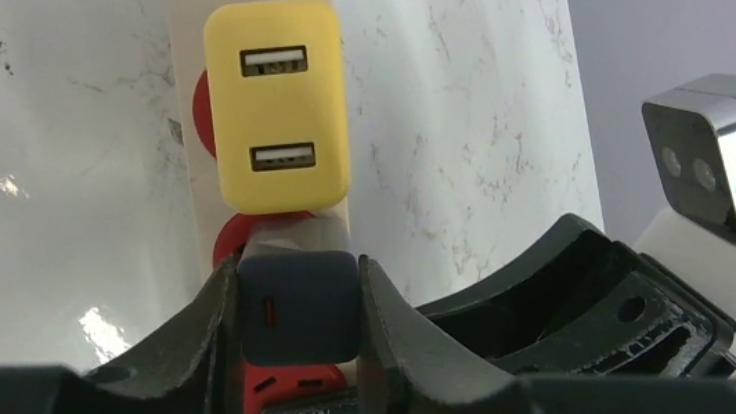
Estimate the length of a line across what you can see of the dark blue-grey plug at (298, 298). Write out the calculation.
True size ≈ 3.6 cm
Opposite edges: (296, 223), (301, 363)
Size in pixels = √((301 − 296)² + (363 − 223)²) = 140 px
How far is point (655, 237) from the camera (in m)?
0.184
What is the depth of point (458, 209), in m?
0.284
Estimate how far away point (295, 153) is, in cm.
11.2
